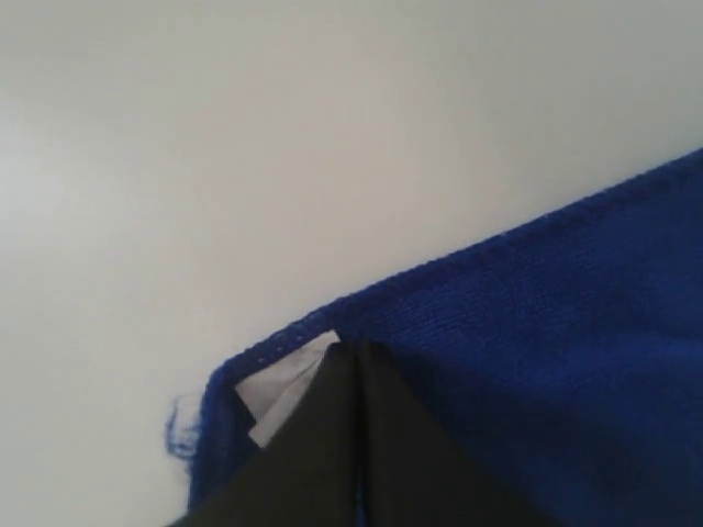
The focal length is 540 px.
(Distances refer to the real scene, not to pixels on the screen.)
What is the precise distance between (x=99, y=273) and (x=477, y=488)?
0.379 ft

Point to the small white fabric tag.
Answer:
[288,384]

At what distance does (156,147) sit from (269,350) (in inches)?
2.52

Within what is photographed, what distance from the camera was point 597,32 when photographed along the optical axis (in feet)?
0.446

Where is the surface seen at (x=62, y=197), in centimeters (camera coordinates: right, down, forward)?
(-7.9, -1.2, 15.0)

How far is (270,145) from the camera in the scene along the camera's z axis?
144mm

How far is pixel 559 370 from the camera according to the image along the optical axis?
0.402 feet

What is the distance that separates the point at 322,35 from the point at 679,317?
11.1 centimetres

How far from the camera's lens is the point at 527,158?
13.5 centimetres

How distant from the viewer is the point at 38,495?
0.138 m

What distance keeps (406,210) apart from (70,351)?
9.5 cm

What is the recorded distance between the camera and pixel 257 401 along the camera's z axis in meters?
0.130

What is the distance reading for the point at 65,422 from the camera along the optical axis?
140 millimetres

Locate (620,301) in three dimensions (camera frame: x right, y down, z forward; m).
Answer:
(0.061, 0.014, 0.123)

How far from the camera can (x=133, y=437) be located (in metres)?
0.138
